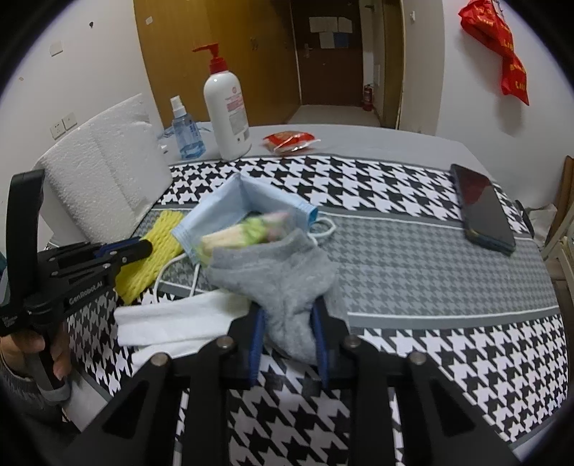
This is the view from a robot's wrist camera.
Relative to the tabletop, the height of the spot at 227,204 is 27mm.
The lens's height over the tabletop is 150mm.
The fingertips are 29mm off the tabletop.
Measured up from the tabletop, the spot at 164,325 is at 19mm.
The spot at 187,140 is 35mm above the tabletop.
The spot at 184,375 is 78mm above the tabletop.
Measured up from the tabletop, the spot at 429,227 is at 0mm.
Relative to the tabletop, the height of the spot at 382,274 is 0mm.
